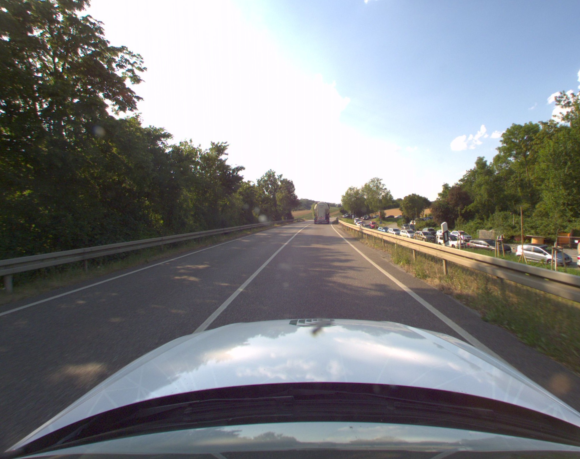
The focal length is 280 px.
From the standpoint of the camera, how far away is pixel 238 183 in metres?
24.9

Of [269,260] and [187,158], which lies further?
[187,158]

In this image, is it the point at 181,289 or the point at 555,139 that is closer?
the point at 181,289

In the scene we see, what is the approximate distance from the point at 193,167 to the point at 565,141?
4666cm

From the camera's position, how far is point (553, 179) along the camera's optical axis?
120ft

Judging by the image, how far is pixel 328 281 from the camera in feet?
22.0

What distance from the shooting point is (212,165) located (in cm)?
2462

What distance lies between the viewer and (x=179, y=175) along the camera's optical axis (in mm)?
17452

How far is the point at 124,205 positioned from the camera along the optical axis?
14668mm

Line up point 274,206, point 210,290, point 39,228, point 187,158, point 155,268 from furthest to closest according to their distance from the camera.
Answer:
point 274,206 → point 187,158 → point 39,228 → point 155,268 → point 210,290

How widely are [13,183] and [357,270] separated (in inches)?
427

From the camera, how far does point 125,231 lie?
14.1 meters

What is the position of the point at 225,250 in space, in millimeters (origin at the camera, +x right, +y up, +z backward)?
(-3041, -964, -13645)

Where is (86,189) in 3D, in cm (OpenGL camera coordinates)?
(-814, 160, -1164)

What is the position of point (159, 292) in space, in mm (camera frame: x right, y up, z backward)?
(-2717, -1297, -6098)

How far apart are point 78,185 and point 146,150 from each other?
3.05 m

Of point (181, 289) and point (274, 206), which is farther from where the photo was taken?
point (274, 206)

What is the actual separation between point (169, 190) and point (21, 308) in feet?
47.8

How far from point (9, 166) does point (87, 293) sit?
6055 mm

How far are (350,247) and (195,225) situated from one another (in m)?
12.8

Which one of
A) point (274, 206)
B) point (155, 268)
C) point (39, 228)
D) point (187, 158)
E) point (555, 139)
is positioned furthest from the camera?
point (274, 206)

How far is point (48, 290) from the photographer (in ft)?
21.5

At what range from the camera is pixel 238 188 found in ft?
85.3
